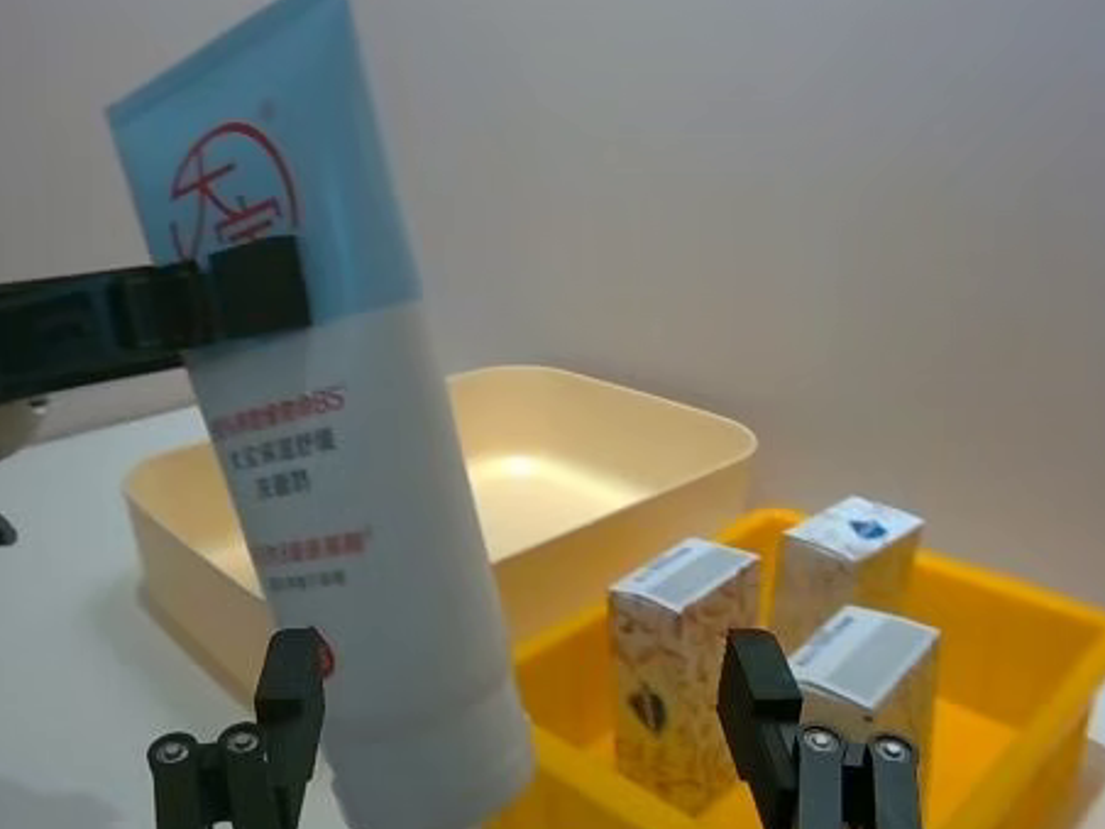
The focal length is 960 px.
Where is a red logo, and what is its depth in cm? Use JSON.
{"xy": [231, 189], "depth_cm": 19.8}
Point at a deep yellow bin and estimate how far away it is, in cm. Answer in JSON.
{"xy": [1030, 654], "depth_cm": 42.8}
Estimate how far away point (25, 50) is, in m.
0.768
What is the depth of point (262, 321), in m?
0.193
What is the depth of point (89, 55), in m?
0.797
